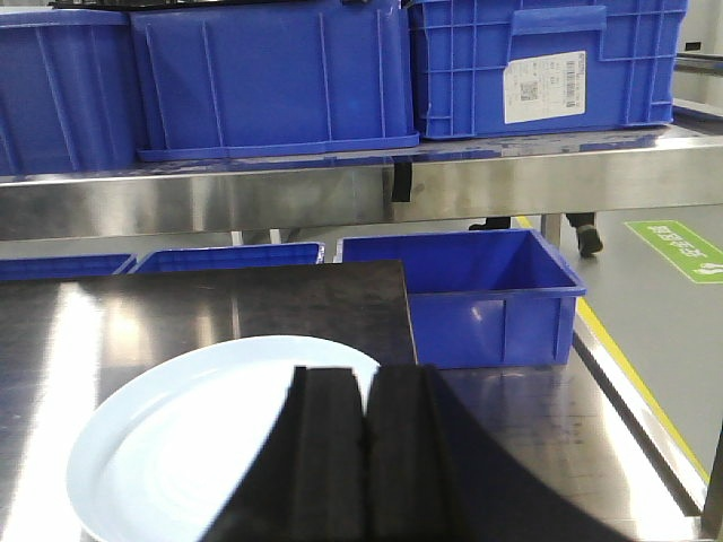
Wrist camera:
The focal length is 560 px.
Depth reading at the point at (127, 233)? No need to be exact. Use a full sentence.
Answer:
In camera coordinates, the point at (127, 233) has a depth of 55 cm.
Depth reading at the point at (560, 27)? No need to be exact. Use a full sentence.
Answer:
In camera coordinates, the point at (560, 27) has a depth of 65 cm.
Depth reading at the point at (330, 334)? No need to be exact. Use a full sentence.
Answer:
In camera coordinates, the point at (330, 334) has a depth of 44 cm.
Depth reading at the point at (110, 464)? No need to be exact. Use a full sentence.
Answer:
In camera coordinates, the point at (110, 464) has a depth of 31 cm.
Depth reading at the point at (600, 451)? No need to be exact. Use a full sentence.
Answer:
In camera coordinates, the point at (600, 451) has a depth of 91 cm.
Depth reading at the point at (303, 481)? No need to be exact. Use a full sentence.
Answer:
In camera coordinates, the point at (303, 481) has a depth of 8 cm.
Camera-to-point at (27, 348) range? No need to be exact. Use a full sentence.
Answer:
The camera is separated from the point at (27, 348) by 46 cm.
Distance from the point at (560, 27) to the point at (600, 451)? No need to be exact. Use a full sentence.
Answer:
The distance from the point at (600, 451) to the point at (560, 27) is 66 cm.
